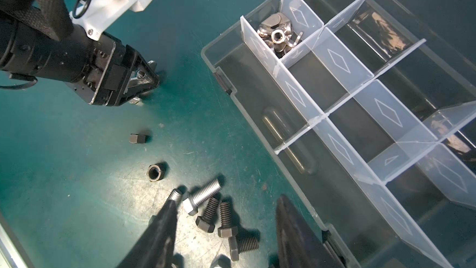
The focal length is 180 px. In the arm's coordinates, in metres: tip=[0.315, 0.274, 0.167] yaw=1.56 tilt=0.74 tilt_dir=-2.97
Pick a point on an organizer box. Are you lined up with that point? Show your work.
Organizer box: at (243, 78)
Where the gripper would land if lowered vertically: (237, 184)
Offset right in the picture: about 0.012 m
Offset up in the picture: about 0.137 m
Picture right, in the arm's axes = (cos(yaw), sin(yaw)) = (cos(1.56), sin(1.56)) = (0.011, 1.000)
Picture up, in the arm's axes = (-sin(yaw), cos(yaw)) = (-1.000, 0.011)
Move = offset right * picture right + offset up * picture up = 0.012 * (0.011, 1.000) + 0.137 * (-1.000, 0.011) = (-0.137, 0.014) m
Goal = tip + move = (0.315, 0.274) + (-0.137, 0.014) = (0.178, 0.288) m
Distance to move = sqrt((-0.137)^2 + 0.014^2) = 0.138 m
Lined up (within 0.02 m)? 0.138 >= 0.02, so no
